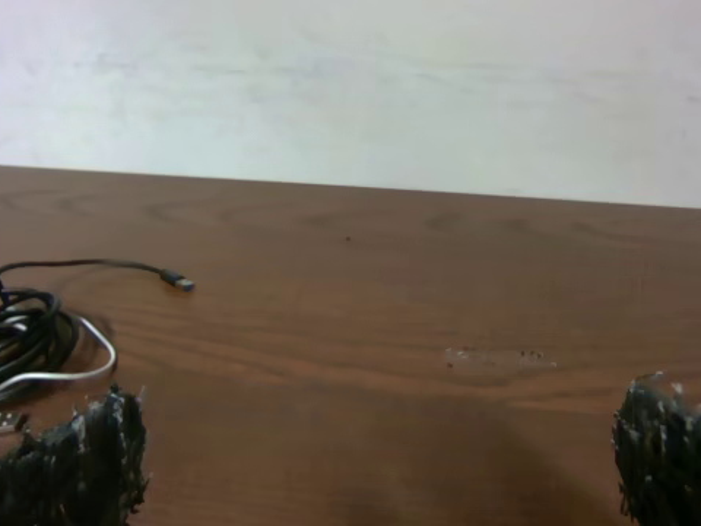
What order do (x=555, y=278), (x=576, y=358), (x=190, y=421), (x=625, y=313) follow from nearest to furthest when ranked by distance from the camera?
(x=190, y=421), (x=576, y=358), (x=625, y=313), (x=555, y=278)

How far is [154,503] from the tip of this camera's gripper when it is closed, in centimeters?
21.4

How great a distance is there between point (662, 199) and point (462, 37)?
1.037 feet

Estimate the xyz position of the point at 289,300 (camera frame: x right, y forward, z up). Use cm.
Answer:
(-5.1, 40.8, -3.2)

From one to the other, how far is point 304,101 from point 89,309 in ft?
1.071

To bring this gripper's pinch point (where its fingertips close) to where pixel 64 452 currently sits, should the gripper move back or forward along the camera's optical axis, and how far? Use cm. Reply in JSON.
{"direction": "back", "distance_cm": 2.2}

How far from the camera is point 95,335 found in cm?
36.9

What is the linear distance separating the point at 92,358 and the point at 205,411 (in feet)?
0.343

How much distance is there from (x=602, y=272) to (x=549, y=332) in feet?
0.402

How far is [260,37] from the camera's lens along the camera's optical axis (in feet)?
1.765

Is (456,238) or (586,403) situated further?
(456,238)

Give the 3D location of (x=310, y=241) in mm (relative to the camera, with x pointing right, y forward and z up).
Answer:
(-41, 496, 22)

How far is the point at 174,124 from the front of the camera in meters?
0.607

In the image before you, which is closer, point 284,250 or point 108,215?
point 284,250

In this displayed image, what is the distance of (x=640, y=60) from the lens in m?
0.496

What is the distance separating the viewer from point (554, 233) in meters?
0.513

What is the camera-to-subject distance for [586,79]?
512mm

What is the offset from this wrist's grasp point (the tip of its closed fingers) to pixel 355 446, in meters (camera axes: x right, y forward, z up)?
(-0.001, 0.188, -0.075)

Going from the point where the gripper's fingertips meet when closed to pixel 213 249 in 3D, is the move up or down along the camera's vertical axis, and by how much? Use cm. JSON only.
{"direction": "up", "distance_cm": 4.8}

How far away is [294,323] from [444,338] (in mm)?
120

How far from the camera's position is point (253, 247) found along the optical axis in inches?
19.04

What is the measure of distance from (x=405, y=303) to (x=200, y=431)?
191mm

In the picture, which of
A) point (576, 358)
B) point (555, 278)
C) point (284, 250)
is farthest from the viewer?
point (284, 250)

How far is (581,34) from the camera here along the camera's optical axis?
0.492 meters

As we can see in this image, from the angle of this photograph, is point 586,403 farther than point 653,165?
No

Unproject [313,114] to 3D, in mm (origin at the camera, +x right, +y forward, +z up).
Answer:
(-44, 572, 178)

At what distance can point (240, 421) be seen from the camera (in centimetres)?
30.0
